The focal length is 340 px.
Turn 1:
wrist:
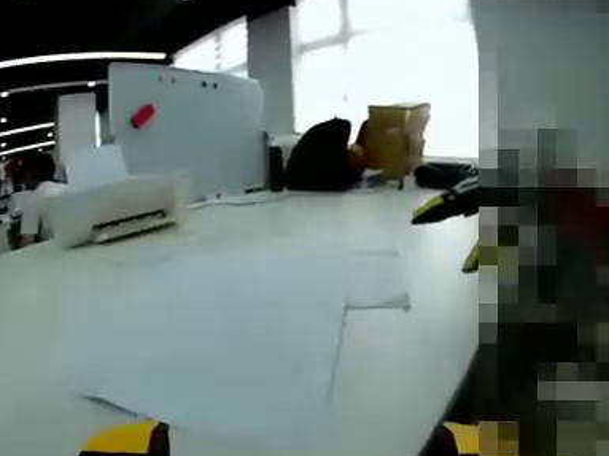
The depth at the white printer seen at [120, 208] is 0.83 meters.
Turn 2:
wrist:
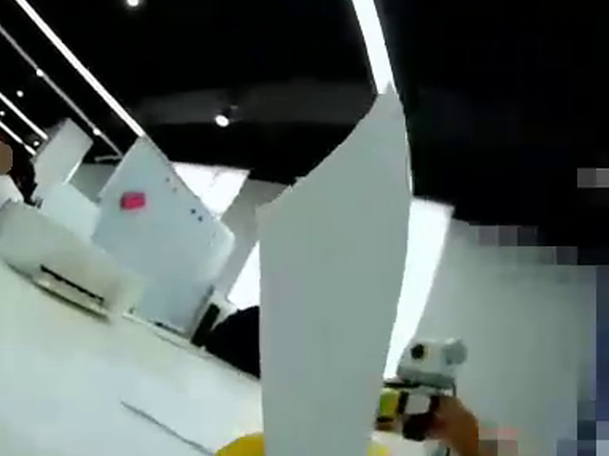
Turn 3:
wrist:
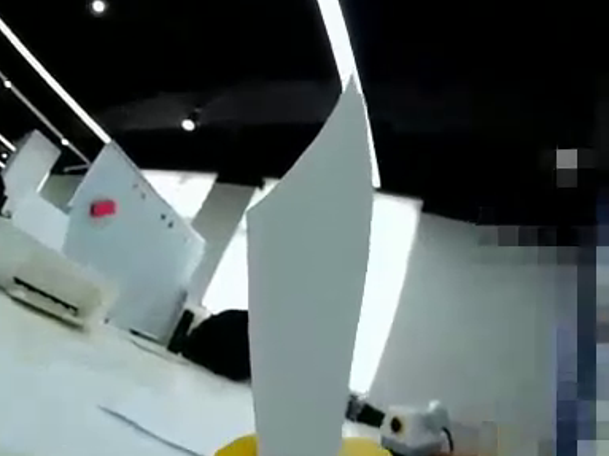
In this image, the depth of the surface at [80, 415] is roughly 0.22 meters.
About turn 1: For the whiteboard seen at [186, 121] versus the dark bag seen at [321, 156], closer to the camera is the whiteboard.
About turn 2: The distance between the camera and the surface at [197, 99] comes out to 3.32 meters.
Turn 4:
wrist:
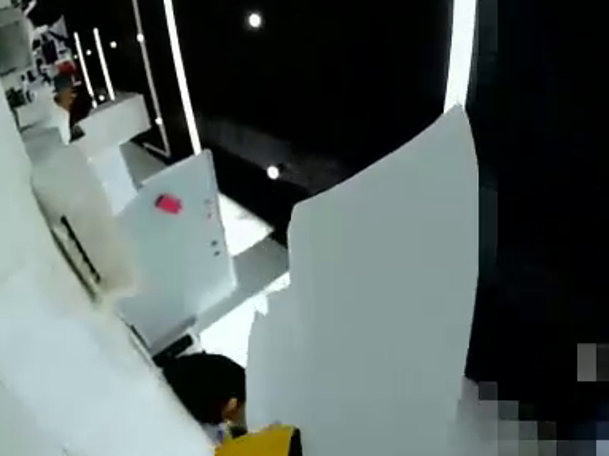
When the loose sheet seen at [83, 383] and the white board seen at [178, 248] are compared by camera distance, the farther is the white board.
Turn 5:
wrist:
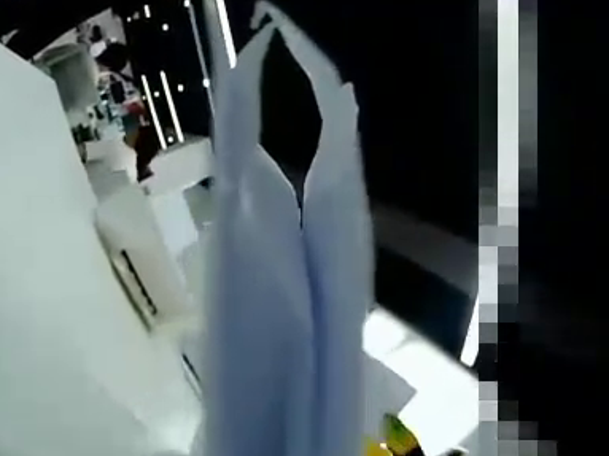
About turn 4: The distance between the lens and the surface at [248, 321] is 3.10 meters.
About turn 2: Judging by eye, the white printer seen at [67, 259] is 0.67 meters from the camera.
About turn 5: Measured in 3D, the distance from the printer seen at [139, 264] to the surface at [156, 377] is 0.36 meters.
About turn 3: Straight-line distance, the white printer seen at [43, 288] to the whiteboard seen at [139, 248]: 0.69 meters.
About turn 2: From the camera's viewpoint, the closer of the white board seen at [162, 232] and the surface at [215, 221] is the white board seen at [162, 232].
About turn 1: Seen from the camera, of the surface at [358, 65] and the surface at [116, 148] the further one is the surface at [358, 65].
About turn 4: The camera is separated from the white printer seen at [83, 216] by 0.67 meters.
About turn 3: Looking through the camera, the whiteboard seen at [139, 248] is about 1.34 meters away.
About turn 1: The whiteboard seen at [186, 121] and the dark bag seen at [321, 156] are 0.64 meters apart.
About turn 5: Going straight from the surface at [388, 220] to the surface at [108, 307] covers 2.84 meters.
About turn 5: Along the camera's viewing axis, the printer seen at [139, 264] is 0.81 meters out.
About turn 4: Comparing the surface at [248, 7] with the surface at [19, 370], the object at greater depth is the surface at [248, 7].
